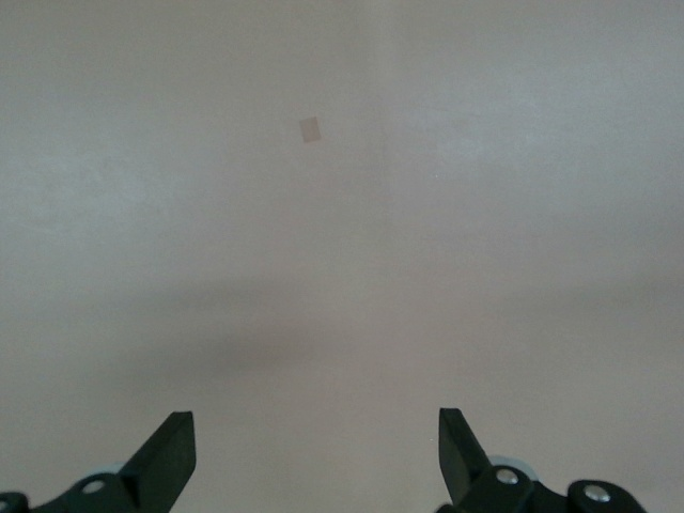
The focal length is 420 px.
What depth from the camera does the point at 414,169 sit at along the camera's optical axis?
0.547m

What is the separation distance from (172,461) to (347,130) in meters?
0.475

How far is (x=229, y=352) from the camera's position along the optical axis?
595mm

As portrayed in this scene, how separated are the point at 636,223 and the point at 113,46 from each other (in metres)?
0.727

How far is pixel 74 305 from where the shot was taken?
58.9 centimetres

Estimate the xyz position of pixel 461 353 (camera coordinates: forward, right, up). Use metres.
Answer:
(0.587, 0.164, -0.131)

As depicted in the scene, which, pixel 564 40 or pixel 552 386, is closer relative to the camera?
pixel 564 40

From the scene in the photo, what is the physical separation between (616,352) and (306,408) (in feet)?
1.476

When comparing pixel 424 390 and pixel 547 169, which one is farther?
pixel 424 390

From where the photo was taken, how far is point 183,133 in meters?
0.546

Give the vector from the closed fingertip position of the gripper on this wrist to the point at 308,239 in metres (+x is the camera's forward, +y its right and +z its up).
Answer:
(0.401, -0.040, 0.091)

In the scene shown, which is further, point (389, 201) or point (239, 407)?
point (239, 407)

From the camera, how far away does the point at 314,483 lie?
24.67 inches

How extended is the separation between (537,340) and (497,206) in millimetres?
198

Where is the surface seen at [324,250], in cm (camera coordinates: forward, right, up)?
(56.7, -2.9, 1.4)

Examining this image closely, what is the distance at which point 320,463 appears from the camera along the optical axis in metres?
0.620

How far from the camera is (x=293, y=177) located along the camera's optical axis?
55.2 centimetres

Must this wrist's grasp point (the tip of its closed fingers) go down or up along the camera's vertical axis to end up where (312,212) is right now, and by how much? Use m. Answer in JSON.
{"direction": "up", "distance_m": 0.128}

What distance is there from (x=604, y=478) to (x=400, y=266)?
44.6 cm

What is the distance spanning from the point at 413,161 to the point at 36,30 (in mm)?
513

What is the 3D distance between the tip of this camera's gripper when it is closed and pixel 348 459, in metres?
0.511

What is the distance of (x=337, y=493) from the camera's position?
0.628 meters

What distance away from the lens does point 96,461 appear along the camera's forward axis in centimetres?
62.8

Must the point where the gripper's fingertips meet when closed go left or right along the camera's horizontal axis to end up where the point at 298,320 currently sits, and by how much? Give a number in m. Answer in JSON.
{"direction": "left", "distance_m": 0.055}

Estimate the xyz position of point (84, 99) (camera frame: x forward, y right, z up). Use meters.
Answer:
(0.542, -0.344, 0.213)
